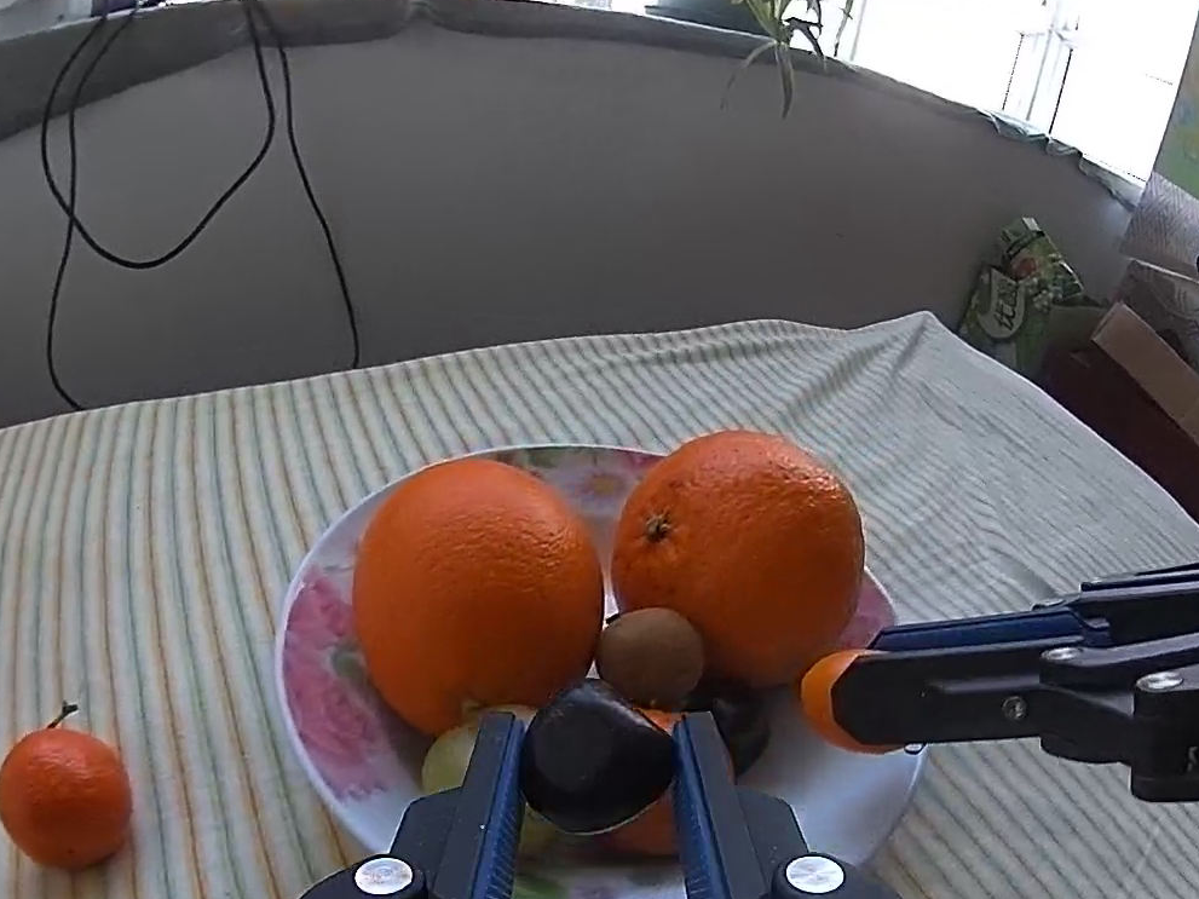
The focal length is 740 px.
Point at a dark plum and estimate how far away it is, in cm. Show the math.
Pixel: (594, 759)
Edges: (532, 721), (648, 808)
Apparent size = √((648 - 532)² + (808 - 721)²) = 145 px
Actual size ≈ 2.2 cm
Depth = focal length × actual size / apparent size = 740 × 2.2 / 145 = 11.2 cm
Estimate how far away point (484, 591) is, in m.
0.160
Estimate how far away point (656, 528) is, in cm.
19.5
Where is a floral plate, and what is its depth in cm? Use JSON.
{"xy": [323, 695], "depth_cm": 16.7}
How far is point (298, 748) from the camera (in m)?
0.148
